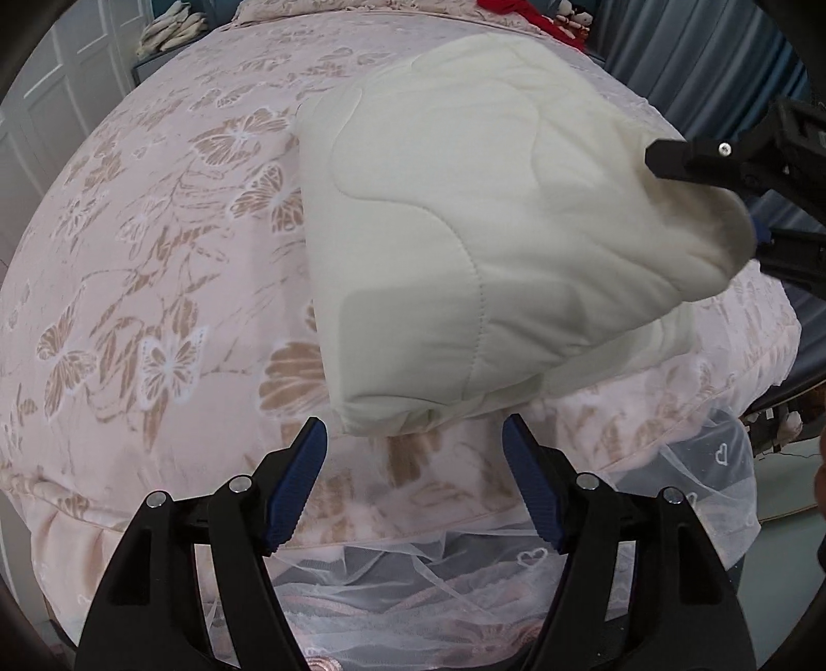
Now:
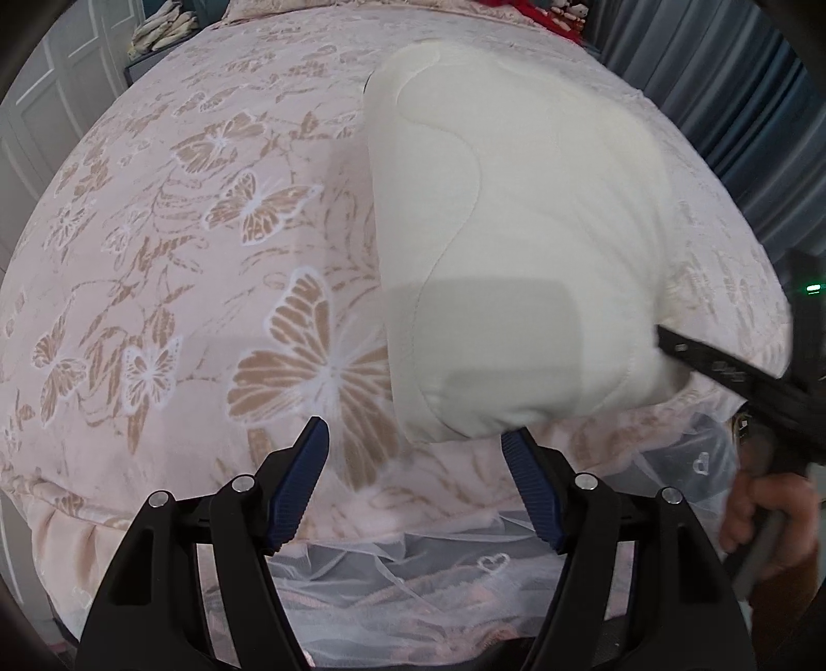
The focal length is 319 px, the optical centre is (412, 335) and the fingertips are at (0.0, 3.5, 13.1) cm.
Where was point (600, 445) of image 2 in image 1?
[630, 437]
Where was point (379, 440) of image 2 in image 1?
[423, 432]
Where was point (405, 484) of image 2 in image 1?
[449, 479]
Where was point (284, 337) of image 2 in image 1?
[321, 328]
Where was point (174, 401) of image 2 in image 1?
[198, 394]
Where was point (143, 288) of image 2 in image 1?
[162, 277]
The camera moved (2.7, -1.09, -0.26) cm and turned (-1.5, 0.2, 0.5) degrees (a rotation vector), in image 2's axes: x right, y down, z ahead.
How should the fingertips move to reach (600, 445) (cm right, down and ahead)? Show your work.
Match in image 1: (630, 437)
Lens distortion: too large to triangulate
Depth by eye ~ 21.1 cm
Right of the camera ~ 15.0 cm
Down from the camera ~ 8.7 cm
Offset = (right, down, depth) - fingertips = (15.0, 8.7, 21.1) - (0.0, 3.5, 13.1) = (15.0, 5.2, 8.0) cm
Between the fingers? no
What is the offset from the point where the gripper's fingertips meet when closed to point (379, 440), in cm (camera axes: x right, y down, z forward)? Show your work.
Match in image 1: (423, 432)
Lens distortion: small
Corrected for the turn = (423, 432) rotated by (1.5, -0.2, -0.5) degrees = (423, 423)
Shift in x = 423 - 379 = 44 px
Pixels from centre = 423 - 412 = 11 px
Depth = (focal length * move right - pixels from centre * move ahead) / shift = (319 * 2.7 - 11 * (-0.26)) / 44 = (861.3 - (-2.86)) / 44 = 864.16 / 44 = 19.6 cm
Right of the camera ~ -2.1 cm
Down from the camera ~ 6.7 cm
Offset = (right, down, depth) - fingertips = (-2.1, 6.7, 19.6) - (0.0, 3.5, 13.1) = (-2.1, 3.2, 6.5) cm
Between the fingers? no
